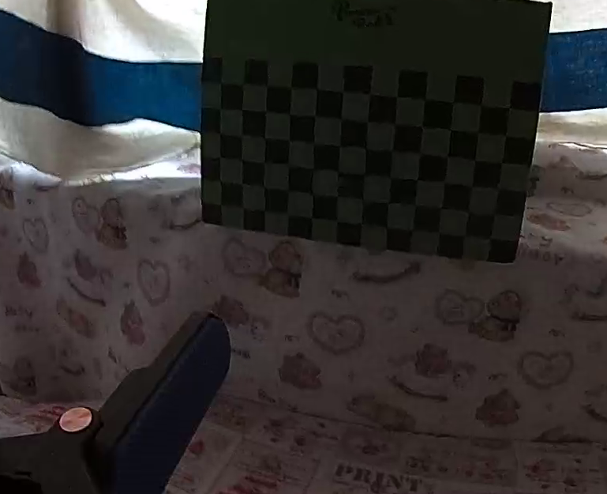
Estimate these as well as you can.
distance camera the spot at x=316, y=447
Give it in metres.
Approx. 0.306 metres.

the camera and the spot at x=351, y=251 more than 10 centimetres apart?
Yes.

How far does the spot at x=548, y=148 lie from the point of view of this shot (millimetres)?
Approx. 328 millimetres.

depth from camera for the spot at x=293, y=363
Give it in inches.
Approx. 12.5 inches.

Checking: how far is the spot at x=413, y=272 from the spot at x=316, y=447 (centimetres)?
Approx. 13.7 centimetres.

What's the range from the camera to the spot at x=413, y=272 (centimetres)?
Approx. 27.0 centimetres.

